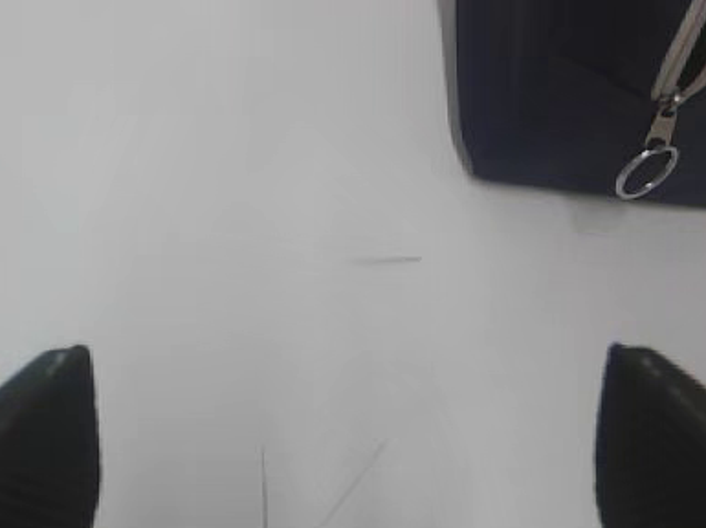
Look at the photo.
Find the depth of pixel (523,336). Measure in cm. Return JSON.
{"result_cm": 36.9}
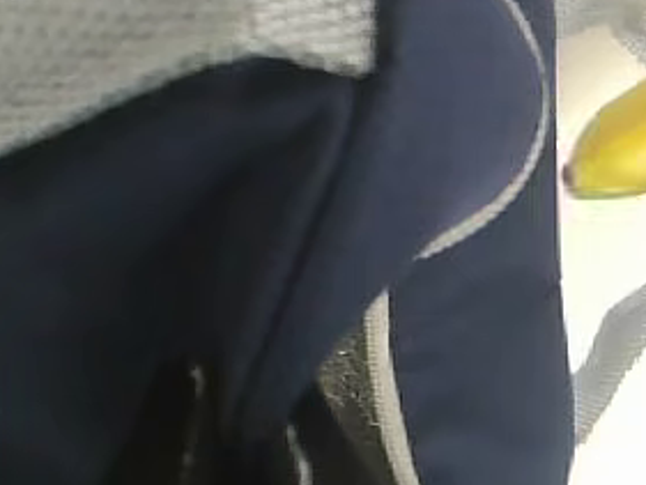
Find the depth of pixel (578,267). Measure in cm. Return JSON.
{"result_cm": 41.0}
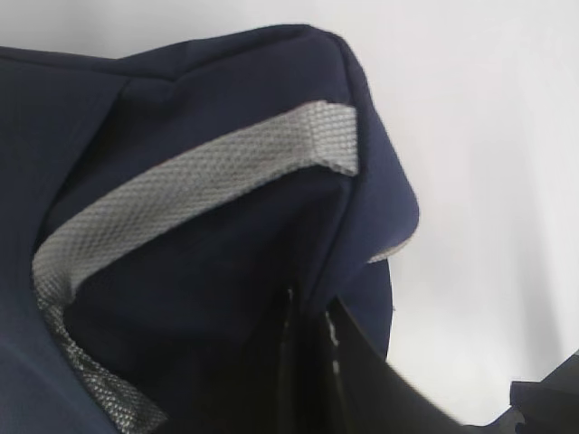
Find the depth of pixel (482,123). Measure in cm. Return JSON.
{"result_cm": 45.6}
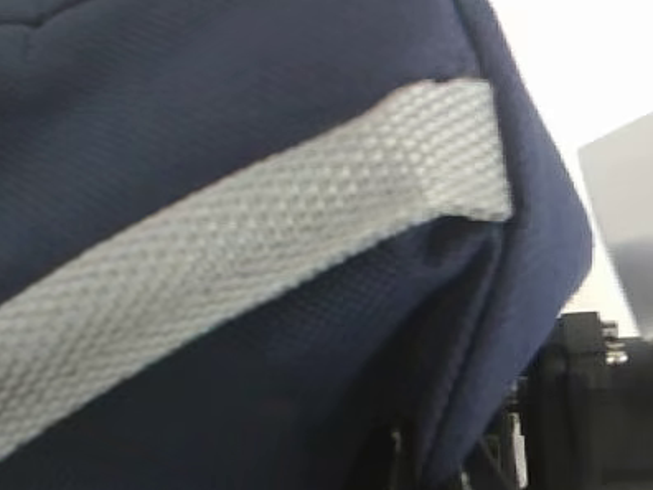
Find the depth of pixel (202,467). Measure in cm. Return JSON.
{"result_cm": 12.0}
